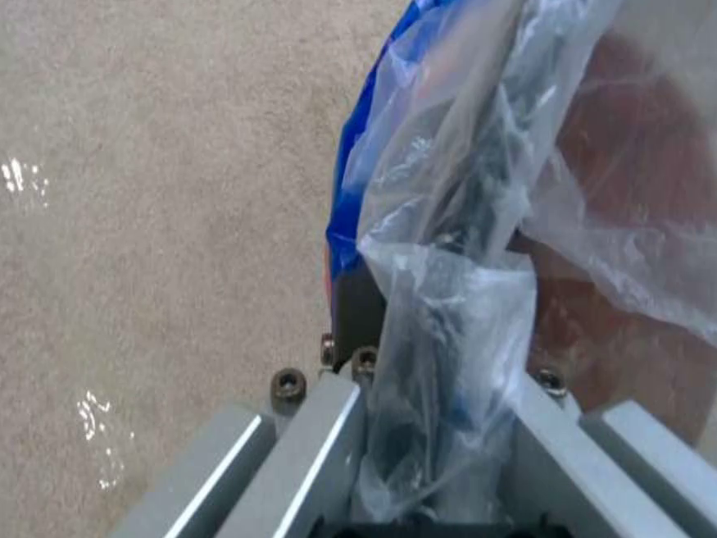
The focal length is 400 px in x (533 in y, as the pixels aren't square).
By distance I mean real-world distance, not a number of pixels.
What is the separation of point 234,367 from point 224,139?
18.6 centimetres

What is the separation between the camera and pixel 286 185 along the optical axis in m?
0.443

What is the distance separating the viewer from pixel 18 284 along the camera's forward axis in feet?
1.269

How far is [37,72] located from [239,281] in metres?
0.252

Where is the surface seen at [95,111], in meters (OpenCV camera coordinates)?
(-0.270, -0.121, 0.399)

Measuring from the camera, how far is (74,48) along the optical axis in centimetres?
39.3

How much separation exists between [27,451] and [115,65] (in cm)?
30.8

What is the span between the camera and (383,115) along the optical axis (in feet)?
0.447

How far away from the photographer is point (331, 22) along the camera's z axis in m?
0.450

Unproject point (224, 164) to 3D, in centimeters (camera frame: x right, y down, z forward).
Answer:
(-14.6, -8.5, 42.8)

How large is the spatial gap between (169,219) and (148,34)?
0.479ft

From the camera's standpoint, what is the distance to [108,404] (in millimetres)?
409

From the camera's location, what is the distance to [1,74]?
1.245ft

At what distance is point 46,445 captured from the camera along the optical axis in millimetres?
397

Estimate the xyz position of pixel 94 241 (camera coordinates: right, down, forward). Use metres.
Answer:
(-0.271, -0.021, 0.402)

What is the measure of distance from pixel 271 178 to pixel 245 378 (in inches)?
6.62

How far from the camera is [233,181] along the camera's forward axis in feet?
1.414

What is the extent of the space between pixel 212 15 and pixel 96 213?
0.650ft
